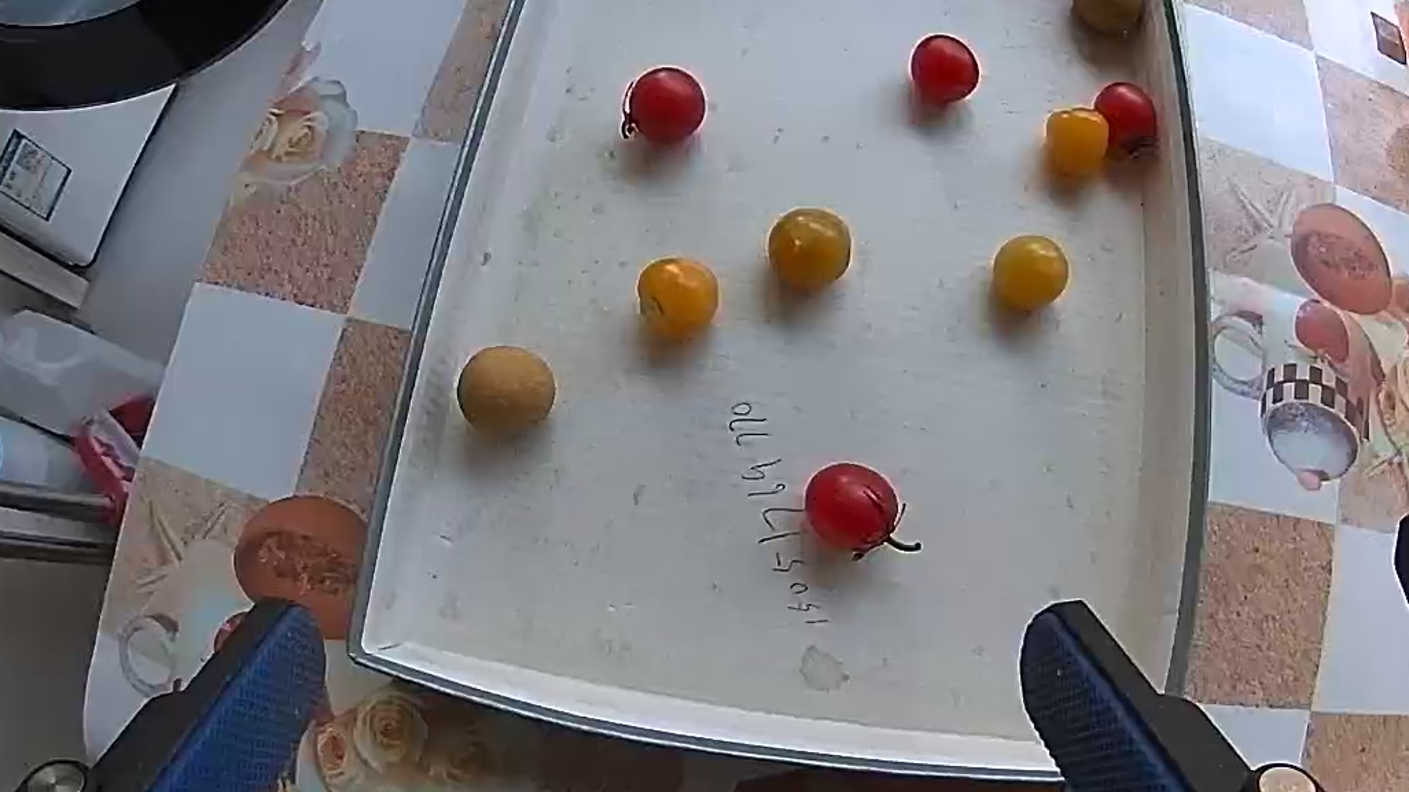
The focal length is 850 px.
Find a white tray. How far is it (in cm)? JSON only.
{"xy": [589, 573], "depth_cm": 22.4}
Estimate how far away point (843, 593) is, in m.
0.218
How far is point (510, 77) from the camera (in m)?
0.246
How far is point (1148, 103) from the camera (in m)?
0.233
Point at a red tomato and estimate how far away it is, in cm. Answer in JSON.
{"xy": [665, 102], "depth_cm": 23.9}
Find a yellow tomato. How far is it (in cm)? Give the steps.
Location: (810, 245)
Edges: (809, 207), (809, 291)
Apparent span = 291 − 207 = 84 px
Physical span ≈ 2.3 cm
Depth = focal length × physical span / apparent span = 850 × 2.3 / 84 = 23.3 cm
